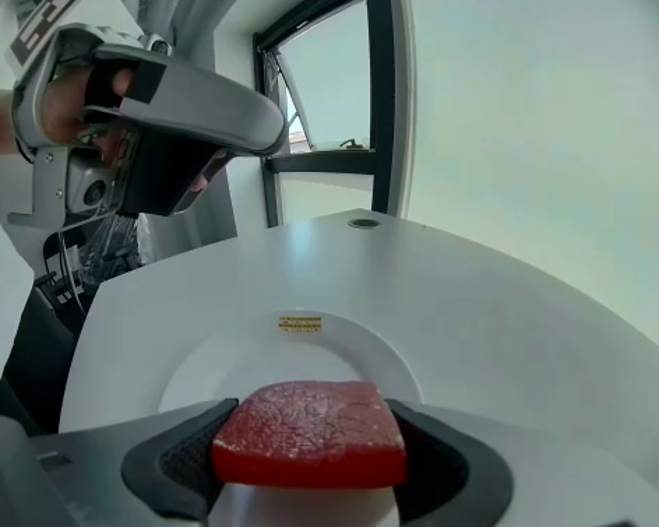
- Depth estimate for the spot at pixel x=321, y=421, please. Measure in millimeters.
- 69 mm from the camera.
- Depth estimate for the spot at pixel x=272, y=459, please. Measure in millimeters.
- 52 mm from the camera.
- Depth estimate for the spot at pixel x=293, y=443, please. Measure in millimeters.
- 58 mm from the camera.
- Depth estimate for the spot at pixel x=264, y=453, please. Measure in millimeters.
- 54 mm from the camera.
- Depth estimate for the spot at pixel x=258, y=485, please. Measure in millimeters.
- 48 mm from the camera.
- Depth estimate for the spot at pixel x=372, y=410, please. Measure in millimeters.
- 76 mm from the camera.
